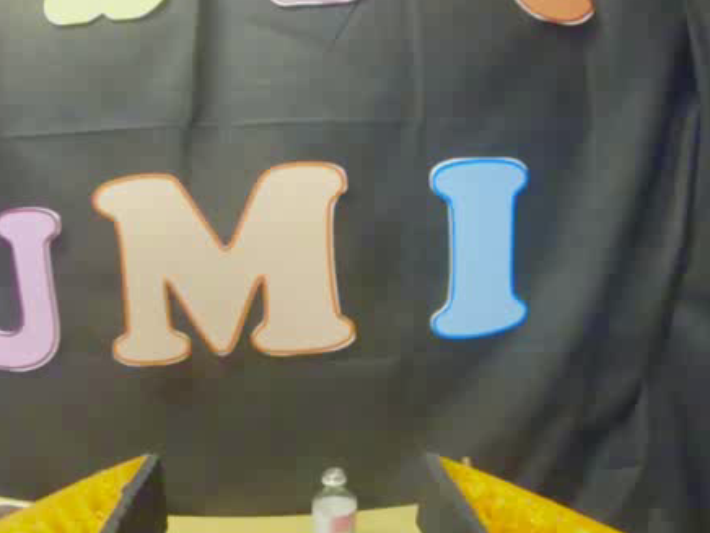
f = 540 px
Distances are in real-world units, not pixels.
1. Give me the direct distance from the spot at (240, 4) to the spot at (378, 105).
27.0 cm
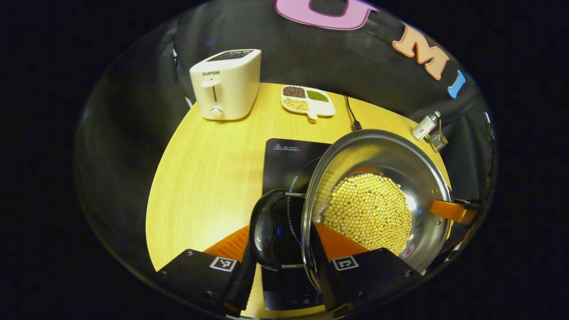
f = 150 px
2. Give me the direct distance from the spot at (234, 129) to the spot at (271, 201).
23.9 cm
